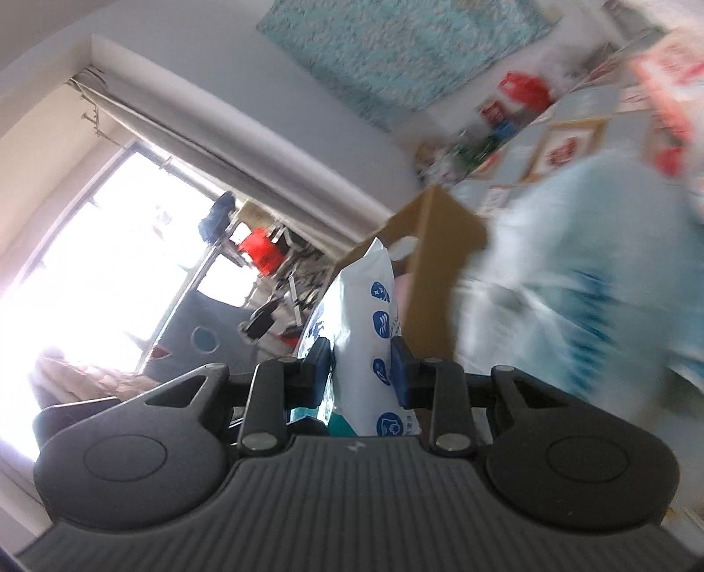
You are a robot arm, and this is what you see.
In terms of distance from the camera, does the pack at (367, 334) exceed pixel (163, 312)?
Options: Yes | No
No
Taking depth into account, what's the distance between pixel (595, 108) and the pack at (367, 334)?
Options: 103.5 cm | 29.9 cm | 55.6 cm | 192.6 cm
55.6 cm
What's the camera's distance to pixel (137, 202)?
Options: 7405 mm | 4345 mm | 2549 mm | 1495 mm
2549 mm
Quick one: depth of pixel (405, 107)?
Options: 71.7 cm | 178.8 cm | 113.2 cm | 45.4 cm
178.8 cm
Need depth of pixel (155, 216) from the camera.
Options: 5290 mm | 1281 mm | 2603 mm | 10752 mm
2603 mm
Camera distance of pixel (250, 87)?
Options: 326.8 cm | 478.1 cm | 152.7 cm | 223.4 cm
152.7 cm
